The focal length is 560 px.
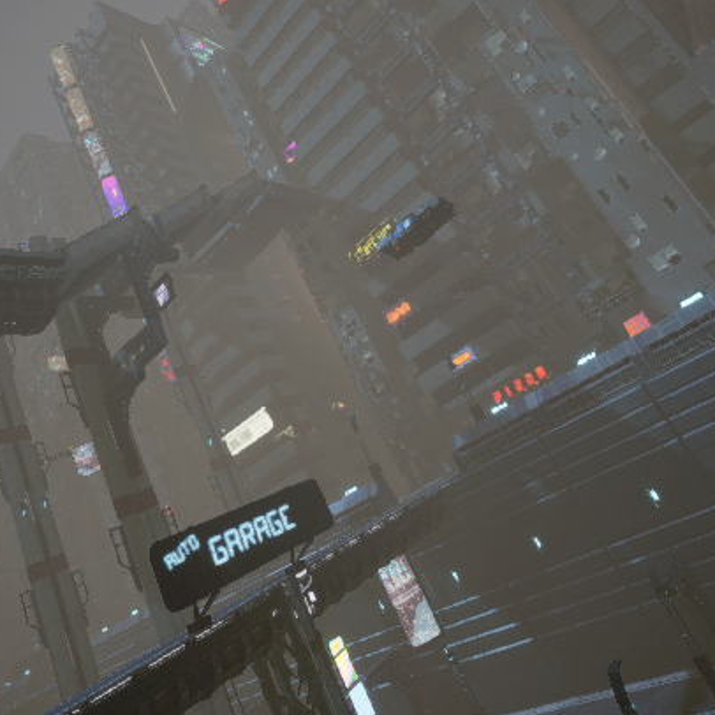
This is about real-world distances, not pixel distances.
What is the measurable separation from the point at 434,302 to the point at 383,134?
14.8 metres

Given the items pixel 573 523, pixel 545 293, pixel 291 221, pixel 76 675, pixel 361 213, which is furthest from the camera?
pixel 291 221

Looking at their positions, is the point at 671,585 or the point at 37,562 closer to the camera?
the point at 671,585

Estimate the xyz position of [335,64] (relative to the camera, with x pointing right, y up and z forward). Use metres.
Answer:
(-1.95, 26.12, 47.35)

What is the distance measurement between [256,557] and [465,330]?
26983 millimetres

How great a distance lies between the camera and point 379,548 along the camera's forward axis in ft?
91.7

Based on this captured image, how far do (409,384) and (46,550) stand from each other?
93.5 feet

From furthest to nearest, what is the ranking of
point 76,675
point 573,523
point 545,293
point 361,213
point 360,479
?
point 360,479, point 361,213, point 545,293, point 76,675, point 573,523

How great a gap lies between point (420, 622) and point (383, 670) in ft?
10.8

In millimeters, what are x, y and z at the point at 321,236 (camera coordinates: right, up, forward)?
(-3386, 11608, 52359)

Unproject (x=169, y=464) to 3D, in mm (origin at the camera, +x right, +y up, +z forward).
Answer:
(-25507, -14006, 79567)

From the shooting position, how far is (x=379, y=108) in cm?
4538

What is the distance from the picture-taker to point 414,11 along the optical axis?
47.9 m

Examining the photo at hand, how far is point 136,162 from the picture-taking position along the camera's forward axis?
64142 millimetres

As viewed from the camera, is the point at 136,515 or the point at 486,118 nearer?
the point at 136,515

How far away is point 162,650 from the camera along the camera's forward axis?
62.2ft

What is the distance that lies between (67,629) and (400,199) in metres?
36.9

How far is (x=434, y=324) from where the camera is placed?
43.9 metres

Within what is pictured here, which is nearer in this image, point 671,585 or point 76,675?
point 671,585

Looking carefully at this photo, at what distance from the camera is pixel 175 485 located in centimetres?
7866

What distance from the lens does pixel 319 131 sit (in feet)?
159

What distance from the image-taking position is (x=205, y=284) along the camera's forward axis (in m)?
61.9

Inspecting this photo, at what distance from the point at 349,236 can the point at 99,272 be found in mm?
21495
